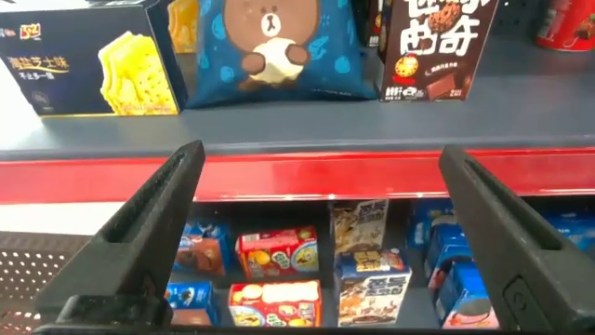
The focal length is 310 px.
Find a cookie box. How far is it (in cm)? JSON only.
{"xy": [273, 303], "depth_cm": 49.9}
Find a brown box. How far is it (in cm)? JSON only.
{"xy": [434, 31], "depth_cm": 28.0}
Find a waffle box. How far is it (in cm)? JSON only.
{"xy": [373, 273], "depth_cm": 45.7}
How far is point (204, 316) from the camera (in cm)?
51.0
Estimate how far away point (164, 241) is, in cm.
8.9
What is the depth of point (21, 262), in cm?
28.3
